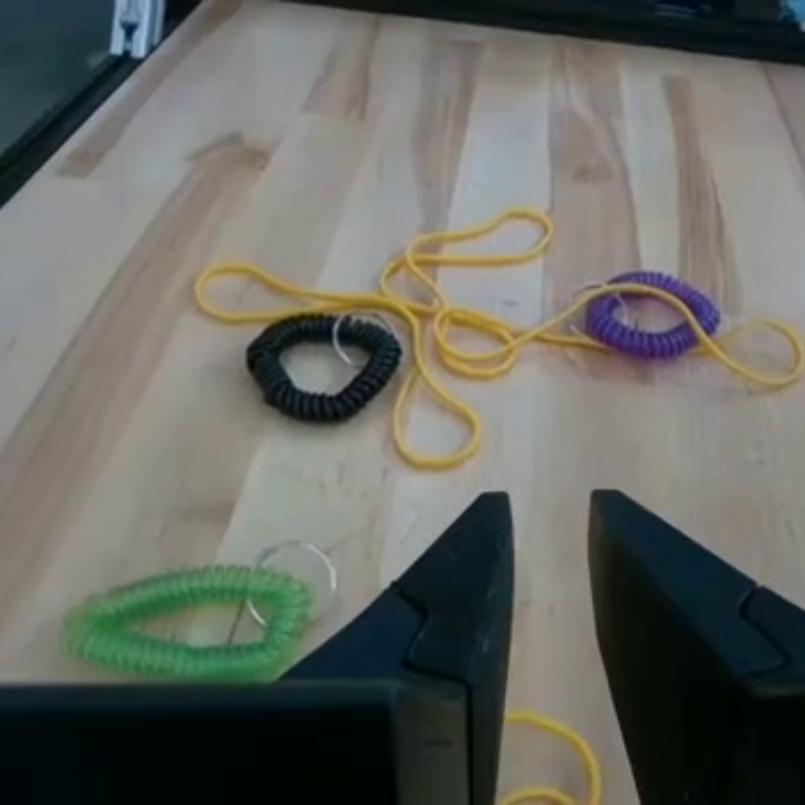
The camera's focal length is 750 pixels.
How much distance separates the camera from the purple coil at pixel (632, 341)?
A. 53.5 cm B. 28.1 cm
B
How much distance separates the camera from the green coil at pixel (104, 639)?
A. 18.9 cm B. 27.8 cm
A
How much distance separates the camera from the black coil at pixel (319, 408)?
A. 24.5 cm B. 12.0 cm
A
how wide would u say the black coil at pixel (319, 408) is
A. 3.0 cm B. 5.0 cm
B
